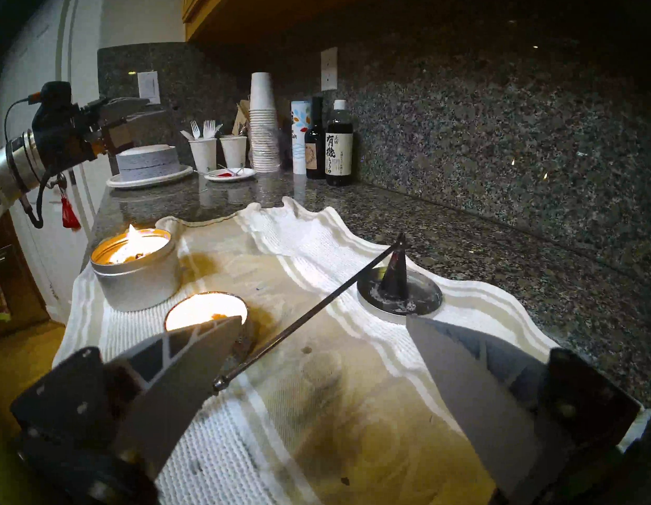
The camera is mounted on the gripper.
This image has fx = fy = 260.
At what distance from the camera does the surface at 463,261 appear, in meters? ~0.322 meters
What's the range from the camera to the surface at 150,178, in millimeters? ~660 millimeters
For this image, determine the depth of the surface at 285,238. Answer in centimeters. ~36.4 centimeters
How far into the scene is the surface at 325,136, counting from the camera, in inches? ~26.5 inches
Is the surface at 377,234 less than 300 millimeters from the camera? No
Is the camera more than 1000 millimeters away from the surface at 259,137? No
